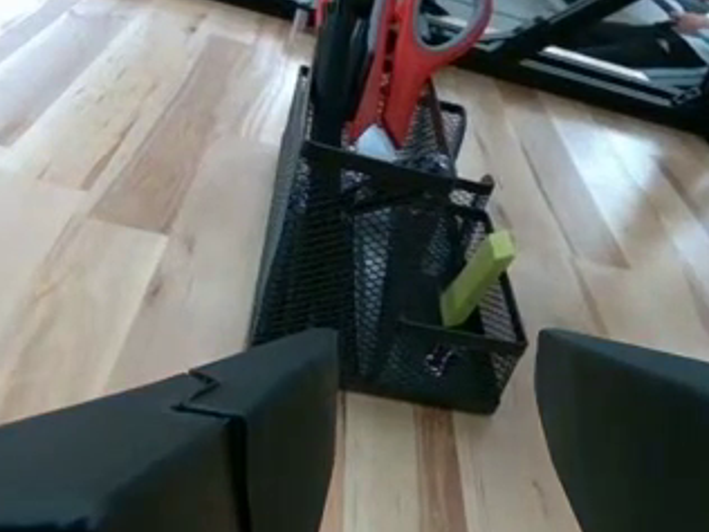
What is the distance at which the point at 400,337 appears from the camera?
0.279 m

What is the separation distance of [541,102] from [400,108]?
1.297ft

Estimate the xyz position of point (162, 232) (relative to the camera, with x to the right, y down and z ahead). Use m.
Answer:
(-0.090, -0.016, 0.344)

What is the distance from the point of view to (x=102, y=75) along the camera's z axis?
463 mm

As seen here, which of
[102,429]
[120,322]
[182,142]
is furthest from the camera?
[182,142]

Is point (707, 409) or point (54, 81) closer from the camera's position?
point (707, 409)

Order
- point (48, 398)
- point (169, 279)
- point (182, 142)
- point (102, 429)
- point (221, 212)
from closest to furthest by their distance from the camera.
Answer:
point (102, 429) → point (48, 398) → point (169, 279) → point (221, 212) → point (182, 142)

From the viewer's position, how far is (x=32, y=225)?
12.72 inches

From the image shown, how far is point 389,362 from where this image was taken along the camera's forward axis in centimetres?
28.4

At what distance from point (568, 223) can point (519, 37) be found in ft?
0.899

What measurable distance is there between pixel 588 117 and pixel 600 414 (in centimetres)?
61.7

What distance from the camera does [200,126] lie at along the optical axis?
442mm

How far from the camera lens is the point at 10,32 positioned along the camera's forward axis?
47.5 centimetres

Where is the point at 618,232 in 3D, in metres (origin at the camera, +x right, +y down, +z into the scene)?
(0.175, -0.023, 0.475)

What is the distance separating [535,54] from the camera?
0.686 metres

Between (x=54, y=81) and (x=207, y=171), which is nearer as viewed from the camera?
(x=207, y=171)

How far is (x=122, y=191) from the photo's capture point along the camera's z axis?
36.3cm

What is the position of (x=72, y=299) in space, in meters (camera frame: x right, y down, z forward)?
(-0.111, 0.013, 0.292)

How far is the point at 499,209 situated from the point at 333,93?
0.197 meters

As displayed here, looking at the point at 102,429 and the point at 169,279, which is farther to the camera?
the point at 169,279

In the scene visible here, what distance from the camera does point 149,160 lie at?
394 mm

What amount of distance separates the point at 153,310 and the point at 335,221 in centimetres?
9.1

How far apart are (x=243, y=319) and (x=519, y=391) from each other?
0.124m
